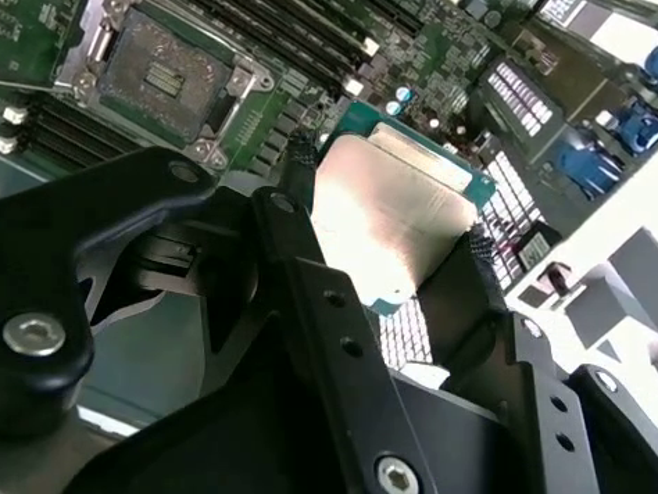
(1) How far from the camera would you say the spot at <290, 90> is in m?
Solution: 0.304 metres.
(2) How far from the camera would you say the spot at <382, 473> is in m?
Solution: 0.062 metres.
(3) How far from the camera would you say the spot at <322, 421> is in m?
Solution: 0.067 metres.
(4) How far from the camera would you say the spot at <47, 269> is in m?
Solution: 0.073 metres.
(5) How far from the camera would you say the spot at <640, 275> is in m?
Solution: 0.336 metres.
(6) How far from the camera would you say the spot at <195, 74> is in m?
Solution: 0.298 metres.
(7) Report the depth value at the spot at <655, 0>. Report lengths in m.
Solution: 0.284 metres.
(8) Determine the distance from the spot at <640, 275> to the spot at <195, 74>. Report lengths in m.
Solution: 0.290 metres.
